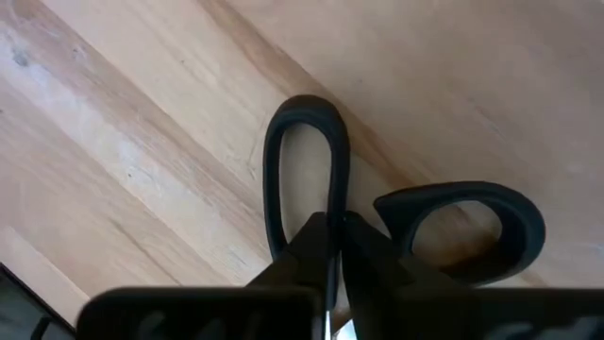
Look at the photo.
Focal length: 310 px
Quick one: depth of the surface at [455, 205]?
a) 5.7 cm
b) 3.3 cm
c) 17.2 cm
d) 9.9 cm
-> d) 9.9 cm
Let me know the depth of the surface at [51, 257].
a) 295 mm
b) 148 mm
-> b) 148 mm
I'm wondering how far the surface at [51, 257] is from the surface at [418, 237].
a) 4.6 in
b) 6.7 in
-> b) 6.7 in
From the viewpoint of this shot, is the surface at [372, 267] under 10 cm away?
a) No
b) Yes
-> b) Yes
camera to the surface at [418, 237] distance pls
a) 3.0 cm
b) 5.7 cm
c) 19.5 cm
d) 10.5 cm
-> d) 10.5 cm
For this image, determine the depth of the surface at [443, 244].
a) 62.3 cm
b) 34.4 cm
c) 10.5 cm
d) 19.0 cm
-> c) 10.5 cm
